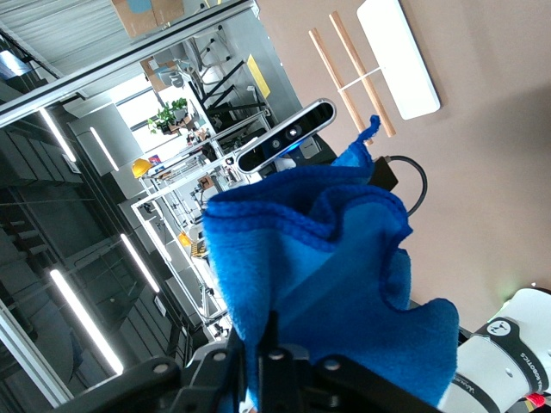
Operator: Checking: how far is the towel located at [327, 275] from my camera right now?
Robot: 6 inches
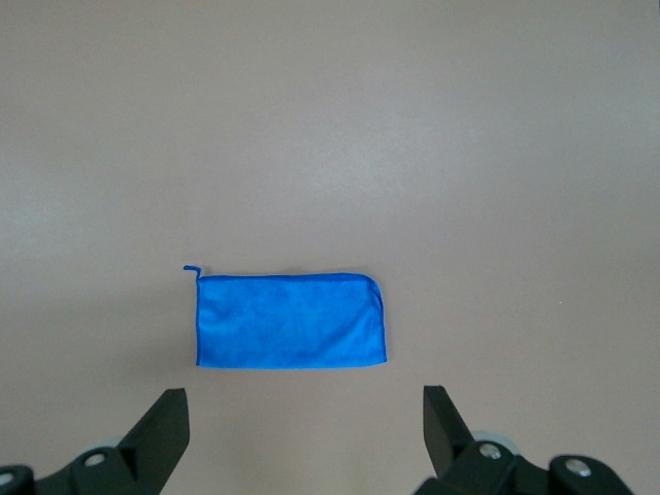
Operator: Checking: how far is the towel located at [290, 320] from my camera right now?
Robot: 25 inches
